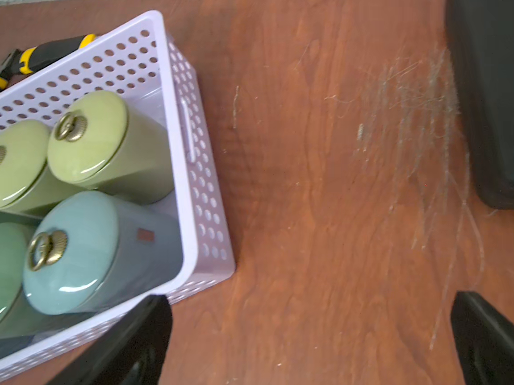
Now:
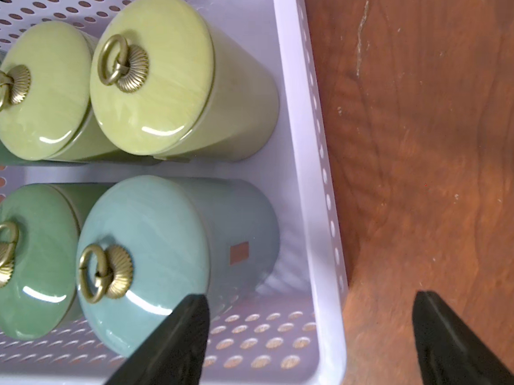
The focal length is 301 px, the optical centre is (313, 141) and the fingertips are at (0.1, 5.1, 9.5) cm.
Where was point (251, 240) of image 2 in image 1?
[156, 232]
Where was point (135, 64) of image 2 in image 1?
[78, 124]
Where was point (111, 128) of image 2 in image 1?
[58, 167]
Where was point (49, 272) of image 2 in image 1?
[1, 280]
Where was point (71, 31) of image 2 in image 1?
[37, 123]
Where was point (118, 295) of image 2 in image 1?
[54, 261]
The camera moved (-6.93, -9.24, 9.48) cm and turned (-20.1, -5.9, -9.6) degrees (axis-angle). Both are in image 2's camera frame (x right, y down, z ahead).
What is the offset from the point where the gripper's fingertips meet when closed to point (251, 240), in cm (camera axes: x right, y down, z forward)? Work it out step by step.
Match in image 1: (156, 232)
Lens distortion: small
With the camera's turn undone = (156, 232) rotated by (20.1, 5.9, 9.6) degrees = (194, 100)
Shift in y = 100 - 240 = -140 px
Pixels from centre = 100 - 141 = -41 px
Depth = (focal length * move down - pixels from centre * move ahead) / shift = (301 * (-9.24) - (-41) * 9.48) / (-140) = (-2781.24 - (-388.68)) / (-140) = -2392.56 / (-140) = 17.1 cm
Right of the camera ≈ -3.5 cm
Down from the camera ≈ 5.3 cm
From the fingertips = (right, down, depth) - fingertips = (-3.5, 5.3, 17.1) - (0.1, 5.1, 9.5) = (-3.6, 0.2, 7.6) cm
Would the fingertips close on that exact spot? no
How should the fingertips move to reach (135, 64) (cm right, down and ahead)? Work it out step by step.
Match in image 1: (78, 124)
Lens distortion: small
With the camera's turn undone = (78, 124) rotated by (20.1, 5.9, 9.6) degrees = (118, -22)
Shift in y = -22 - 64 = -86 px
Pixels from centre = -22 - 141 = -163 px
Depth = (focal length * move down - pixels from centre * move ahead) / shift = (301 * (-9.24) - (-163) * 9.48) / (-86) = (-2781.24 - (-1545.24)) / (-86) = -1236 / (-86) = 14.4 cm
Right of the camera ≈ -8.6 cm
Down from the camera ≈ -3.4 cm
From the fingertips = (right, down, depth) - fingertips = (-8.6, -3.4, 14.4) - (0.1, 5.1, 9.5) = (-8.7, -8.5, 4.9) cm
Would the fingertips close on that exact spot? no
